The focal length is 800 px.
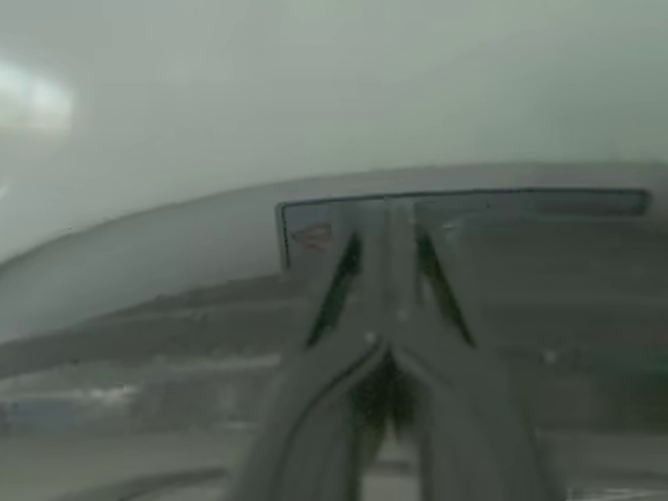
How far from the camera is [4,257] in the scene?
19.3cm

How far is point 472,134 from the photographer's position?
147 mm

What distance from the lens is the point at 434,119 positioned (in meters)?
0.145

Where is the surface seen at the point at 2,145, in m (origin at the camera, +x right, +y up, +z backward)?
(-0.067, 0.021, -0.164)

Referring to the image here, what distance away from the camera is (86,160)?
164mm

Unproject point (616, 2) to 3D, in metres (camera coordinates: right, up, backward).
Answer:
(0.044, 0.039, -0.123)

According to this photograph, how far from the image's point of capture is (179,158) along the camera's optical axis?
0.161m

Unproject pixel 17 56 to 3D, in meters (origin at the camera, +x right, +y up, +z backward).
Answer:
(-0.057, 0.035, -0.146)

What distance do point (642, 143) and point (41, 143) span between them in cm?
11.6

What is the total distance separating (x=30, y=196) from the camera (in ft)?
0.574

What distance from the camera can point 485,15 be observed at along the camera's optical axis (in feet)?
0.418

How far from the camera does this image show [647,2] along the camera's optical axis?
122 millimetres

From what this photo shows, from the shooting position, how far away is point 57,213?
0.178 m
